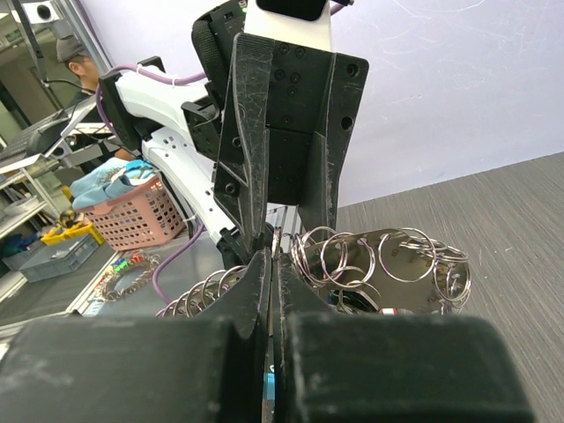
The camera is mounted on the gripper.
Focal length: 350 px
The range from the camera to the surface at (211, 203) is 52.6 centimeters.
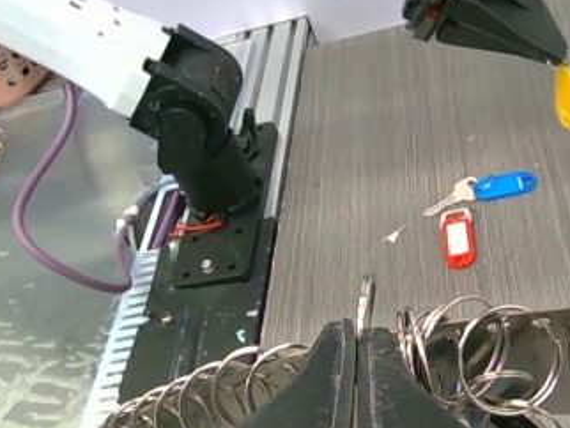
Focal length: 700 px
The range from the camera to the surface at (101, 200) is 71.2 centimeters.
